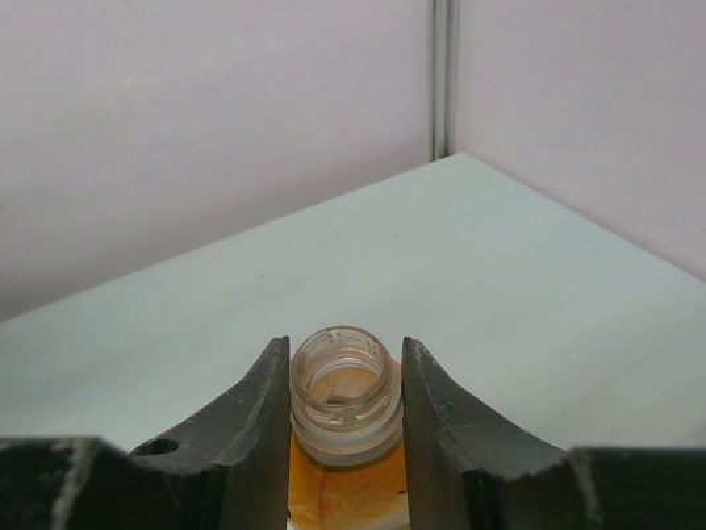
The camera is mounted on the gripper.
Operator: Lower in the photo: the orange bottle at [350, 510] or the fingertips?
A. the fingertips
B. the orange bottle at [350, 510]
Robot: B.
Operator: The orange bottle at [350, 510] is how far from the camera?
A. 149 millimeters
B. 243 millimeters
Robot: A.
